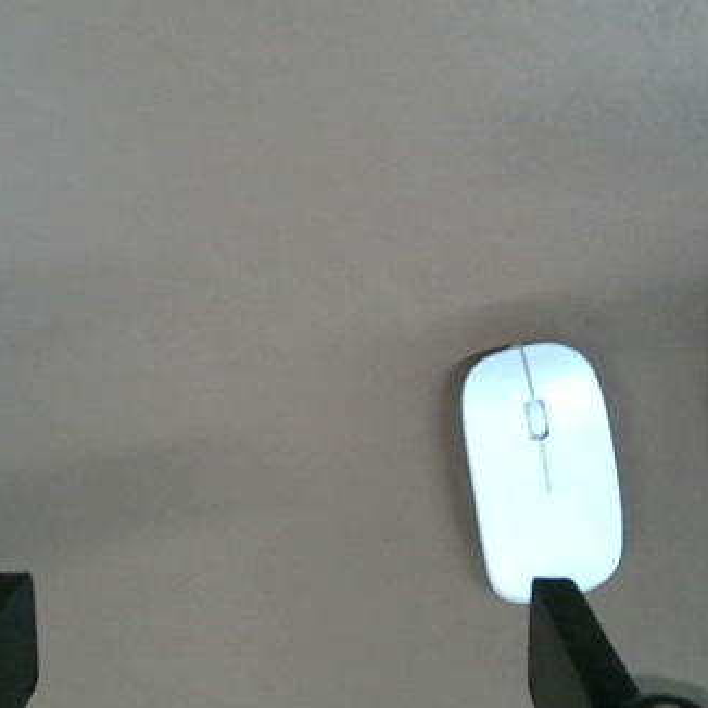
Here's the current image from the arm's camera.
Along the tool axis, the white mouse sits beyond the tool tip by 6 in.
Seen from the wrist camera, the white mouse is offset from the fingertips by 4 in to the right.
